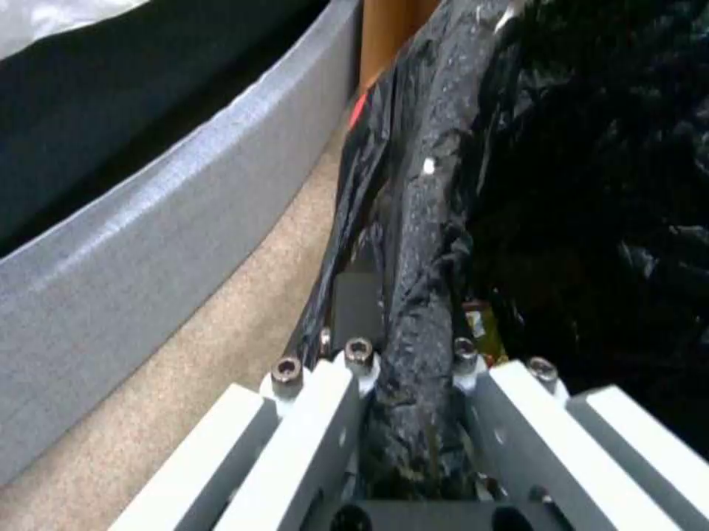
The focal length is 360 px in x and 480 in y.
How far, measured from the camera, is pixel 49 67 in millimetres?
325

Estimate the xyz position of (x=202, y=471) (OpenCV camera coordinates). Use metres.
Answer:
(-0.028, 0.029, 0.066)

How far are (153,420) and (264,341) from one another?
0.161m

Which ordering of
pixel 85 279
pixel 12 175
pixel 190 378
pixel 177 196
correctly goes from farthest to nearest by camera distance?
pixel 190 378 → pixel 177 196 → pixel 85 279 → pixel 12 175

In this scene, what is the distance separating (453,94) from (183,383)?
48.8 centimetres

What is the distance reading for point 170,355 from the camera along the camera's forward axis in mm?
512

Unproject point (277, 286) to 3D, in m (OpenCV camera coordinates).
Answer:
(-0.124, 0.027, 0.586)

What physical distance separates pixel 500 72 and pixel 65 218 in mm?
444

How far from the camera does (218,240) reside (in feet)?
1.735

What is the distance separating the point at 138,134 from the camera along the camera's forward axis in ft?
1.369

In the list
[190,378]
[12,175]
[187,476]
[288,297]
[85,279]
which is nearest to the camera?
[187,476]

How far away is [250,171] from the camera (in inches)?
21.25

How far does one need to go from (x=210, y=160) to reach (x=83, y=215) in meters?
0.148

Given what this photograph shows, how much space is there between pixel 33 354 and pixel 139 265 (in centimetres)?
12.0

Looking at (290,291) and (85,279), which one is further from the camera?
(290,291)

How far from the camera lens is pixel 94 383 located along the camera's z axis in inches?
17.62

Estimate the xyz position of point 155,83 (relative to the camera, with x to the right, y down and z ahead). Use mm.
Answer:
(-232, -159, 418)

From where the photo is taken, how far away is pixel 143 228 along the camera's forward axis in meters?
0.421

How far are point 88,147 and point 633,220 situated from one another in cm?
47.7

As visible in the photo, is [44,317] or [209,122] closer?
[44,317]

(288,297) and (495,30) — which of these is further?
(288,297)

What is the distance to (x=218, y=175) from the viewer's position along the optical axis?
48.5 cm

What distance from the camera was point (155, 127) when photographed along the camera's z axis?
0.434m
